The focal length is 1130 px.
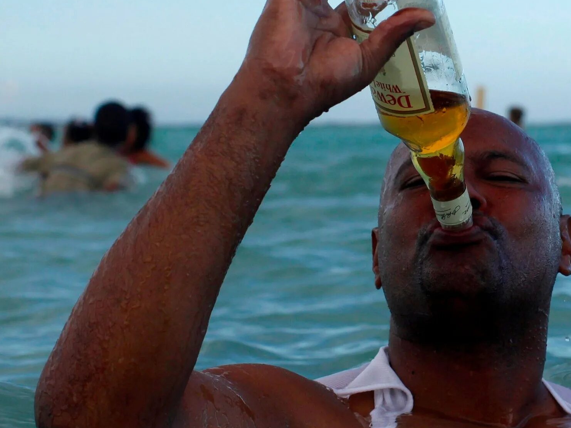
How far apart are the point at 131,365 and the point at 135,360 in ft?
0.04

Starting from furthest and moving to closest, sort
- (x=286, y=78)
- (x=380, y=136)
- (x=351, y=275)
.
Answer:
1. (x=380, y=136)
2. (x=351, y=275)
3. (x=286, y=78)

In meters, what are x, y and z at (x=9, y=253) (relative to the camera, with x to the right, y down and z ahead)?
(-1.96, 0.27, 8.26)

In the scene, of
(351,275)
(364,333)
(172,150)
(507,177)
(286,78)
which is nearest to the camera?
(286,78)

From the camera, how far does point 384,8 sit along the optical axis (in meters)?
2.18

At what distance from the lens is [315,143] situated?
46.1m

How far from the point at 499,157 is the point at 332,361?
2061mm

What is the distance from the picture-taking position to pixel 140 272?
81.7 inches

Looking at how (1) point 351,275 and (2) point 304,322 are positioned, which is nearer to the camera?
(2) point 304,322

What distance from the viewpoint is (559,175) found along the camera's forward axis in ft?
53.7

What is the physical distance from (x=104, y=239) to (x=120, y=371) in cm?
704

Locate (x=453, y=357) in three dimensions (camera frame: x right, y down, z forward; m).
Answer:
(0.46, 0.40, 3.11)

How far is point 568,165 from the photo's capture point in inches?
779

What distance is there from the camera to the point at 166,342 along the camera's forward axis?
2068mm

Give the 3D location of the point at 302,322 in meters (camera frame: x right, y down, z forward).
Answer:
(0.09, 0.55, 5.81)

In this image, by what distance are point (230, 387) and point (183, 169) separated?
0.75 m

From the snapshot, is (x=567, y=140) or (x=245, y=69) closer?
(x=245, y=69)

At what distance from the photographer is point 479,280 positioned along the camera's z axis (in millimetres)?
2901

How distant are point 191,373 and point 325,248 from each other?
19.4 ft

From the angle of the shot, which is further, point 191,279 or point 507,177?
point 507,177

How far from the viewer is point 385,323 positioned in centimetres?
577

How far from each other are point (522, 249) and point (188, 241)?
1.23 meters

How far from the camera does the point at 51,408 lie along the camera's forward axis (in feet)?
6.93
